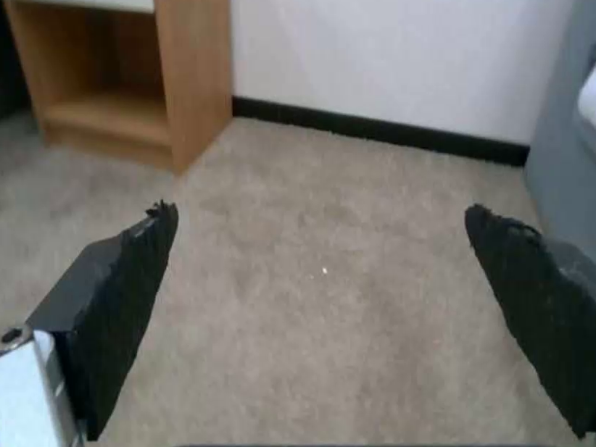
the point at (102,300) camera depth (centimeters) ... 7.8
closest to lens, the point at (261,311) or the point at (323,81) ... point at (261,311)
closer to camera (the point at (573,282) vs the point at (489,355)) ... point at (573,282)
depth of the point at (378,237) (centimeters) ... 69.9
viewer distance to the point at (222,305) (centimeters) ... 56.3
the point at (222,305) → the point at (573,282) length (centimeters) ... 52.3
